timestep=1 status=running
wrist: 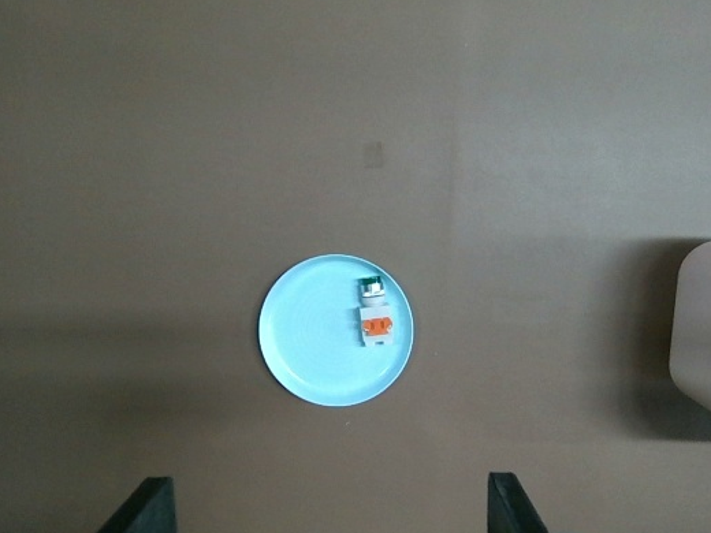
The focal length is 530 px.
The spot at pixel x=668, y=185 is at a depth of 63.5 cm.
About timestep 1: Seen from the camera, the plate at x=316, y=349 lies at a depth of 64.5 cm.
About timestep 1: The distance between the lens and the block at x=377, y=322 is 61.7 cm.
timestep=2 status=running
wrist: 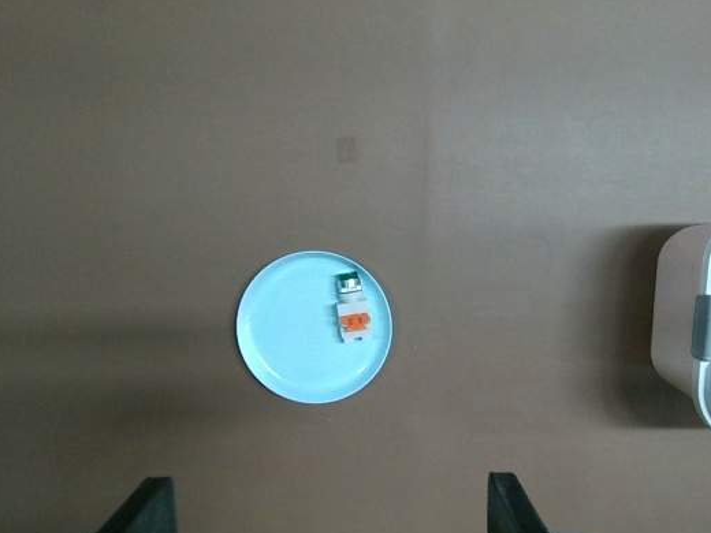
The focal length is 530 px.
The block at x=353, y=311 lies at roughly 61.4 cm from the camera.
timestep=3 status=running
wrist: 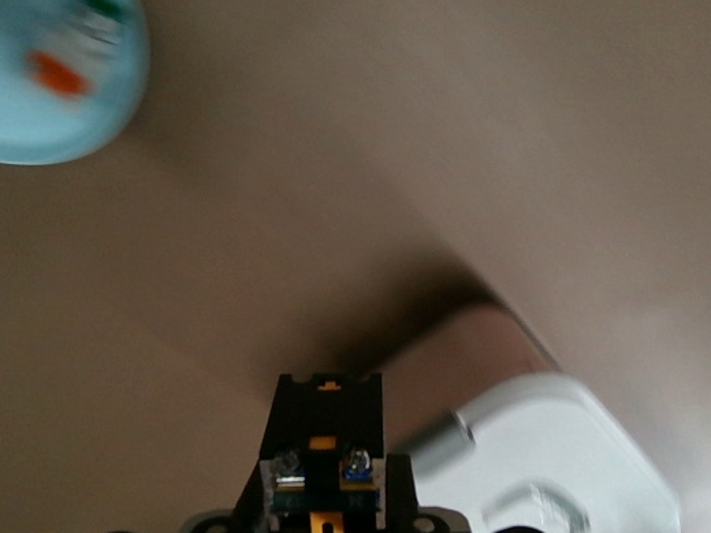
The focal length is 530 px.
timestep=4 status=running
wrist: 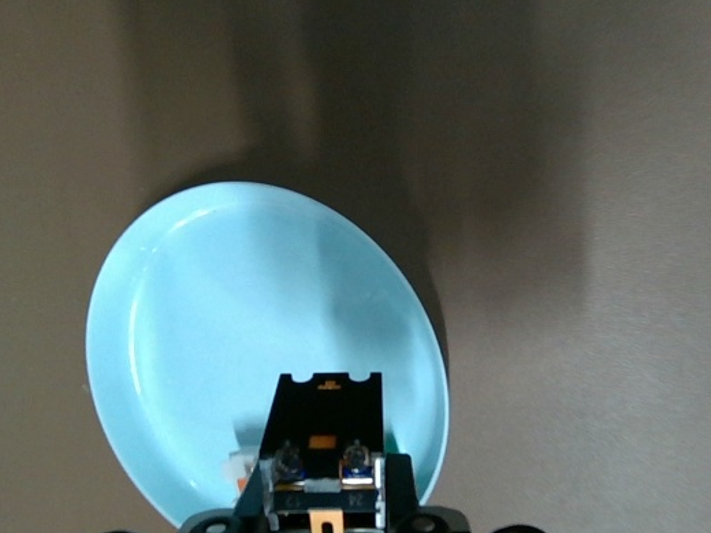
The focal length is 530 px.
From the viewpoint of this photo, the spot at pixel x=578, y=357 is 20.3 cm away.
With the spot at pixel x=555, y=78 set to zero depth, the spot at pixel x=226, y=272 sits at 5.6 cm.
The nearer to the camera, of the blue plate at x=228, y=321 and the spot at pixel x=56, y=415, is the blue plate at x=228, y=321.
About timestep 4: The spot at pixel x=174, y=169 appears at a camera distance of 25.2 cm.
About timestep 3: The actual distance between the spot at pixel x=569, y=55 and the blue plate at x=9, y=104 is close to 41.2 cm.
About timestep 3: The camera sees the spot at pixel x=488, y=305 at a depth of 52.6 cm.
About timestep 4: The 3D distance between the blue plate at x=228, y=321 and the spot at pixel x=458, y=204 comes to 12.1 cm.
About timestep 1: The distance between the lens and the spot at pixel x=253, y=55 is 62.8 cm.
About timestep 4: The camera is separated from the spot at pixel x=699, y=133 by 17.8 cm.
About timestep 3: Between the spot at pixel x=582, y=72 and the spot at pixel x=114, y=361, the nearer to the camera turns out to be the spot at pixel x=582, y=72.
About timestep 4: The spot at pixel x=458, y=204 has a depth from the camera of 21.0 cm.
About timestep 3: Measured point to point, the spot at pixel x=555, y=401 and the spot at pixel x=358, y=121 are 26.0 cm apart.
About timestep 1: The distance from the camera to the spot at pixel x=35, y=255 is 64.4 cm.
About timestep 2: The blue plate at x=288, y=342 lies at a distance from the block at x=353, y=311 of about 9.2 cm.
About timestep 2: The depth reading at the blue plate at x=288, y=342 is 64.2 cm.
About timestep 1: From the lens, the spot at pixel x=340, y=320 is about 64.3 cm away.
